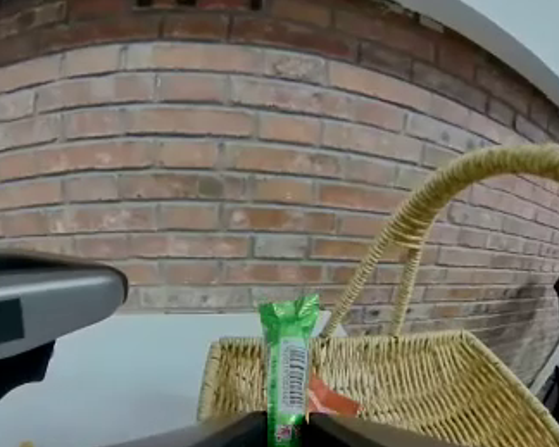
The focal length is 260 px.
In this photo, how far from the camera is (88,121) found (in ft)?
1.41

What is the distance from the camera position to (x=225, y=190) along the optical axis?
0.51 meters

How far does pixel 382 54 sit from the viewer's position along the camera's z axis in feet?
1.62

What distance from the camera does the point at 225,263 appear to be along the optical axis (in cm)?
53.5

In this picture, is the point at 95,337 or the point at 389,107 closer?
the point at 95,337

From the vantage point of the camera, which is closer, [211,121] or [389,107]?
[211,121]

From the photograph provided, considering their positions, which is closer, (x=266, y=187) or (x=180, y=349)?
(x=180, y=349)

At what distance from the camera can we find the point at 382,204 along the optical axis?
57.0 cm

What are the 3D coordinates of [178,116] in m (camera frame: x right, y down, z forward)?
(-0.179, -0.196, 0.461)

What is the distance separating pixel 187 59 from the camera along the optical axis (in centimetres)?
44.1

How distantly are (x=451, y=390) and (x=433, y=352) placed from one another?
31 millimetres

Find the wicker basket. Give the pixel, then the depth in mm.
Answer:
(483, 392), 123 mm

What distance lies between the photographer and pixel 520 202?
2.138ft

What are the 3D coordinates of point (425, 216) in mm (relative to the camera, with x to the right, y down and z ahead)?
(68, -6, 115)

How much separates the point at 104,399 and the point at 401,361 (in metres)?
0.42

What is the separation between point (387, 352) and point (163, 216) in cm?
46.1

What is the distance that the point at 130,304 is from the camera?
51.2 cm

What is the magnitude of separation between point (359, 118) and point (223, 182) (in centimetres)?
29.7
